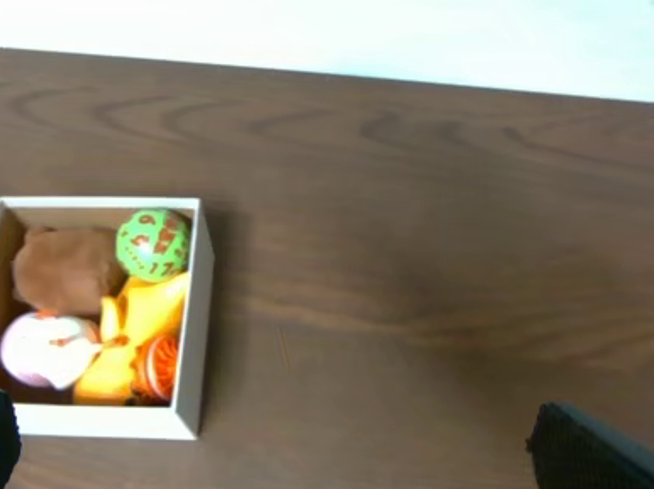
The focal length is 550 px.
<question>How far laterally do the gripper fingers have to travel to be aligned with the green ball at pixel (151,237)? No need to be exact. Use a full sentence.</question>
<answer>Measured sideways from the fingers, the position of the green ball at pixel (151,237) is 10 cm to the left.</answer>
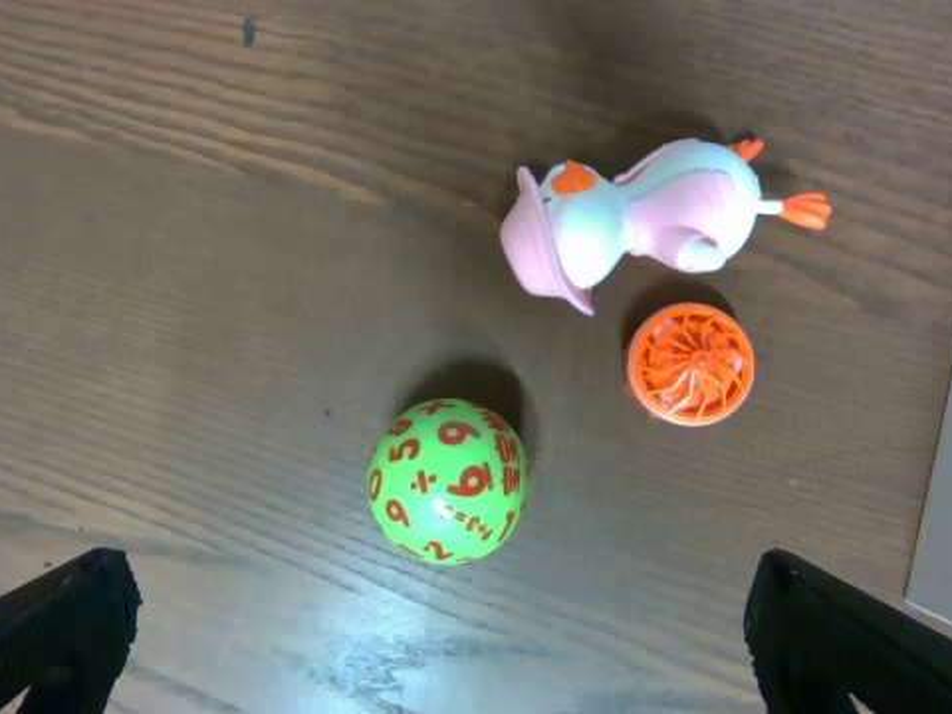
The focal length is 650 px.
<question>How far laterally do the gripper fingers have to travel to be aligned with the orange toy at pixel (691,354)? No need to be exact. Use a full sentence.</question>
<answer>Measured sideways from the fingers, the position of the orange toy at pixel (691,354) is 11 cm to the right.</answer>
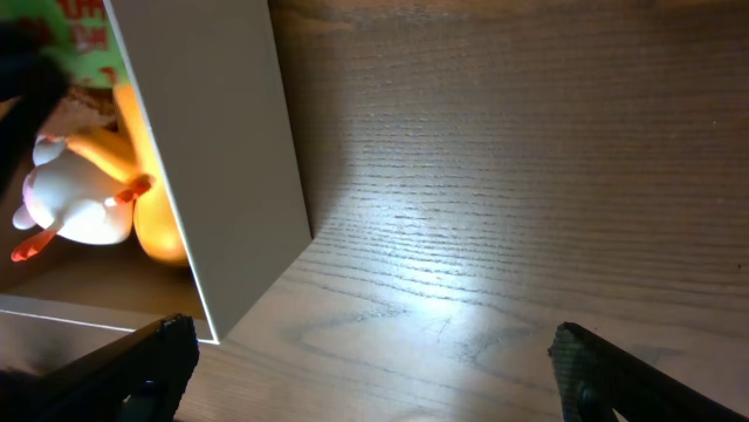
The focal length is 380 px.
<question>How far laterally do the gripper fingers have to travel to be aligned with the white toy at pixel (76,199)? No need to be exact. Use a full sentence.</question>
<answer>Measured sideways from the fingers, the position of the white toy at pixel (76,199) is 15 cm to the left.</answer>
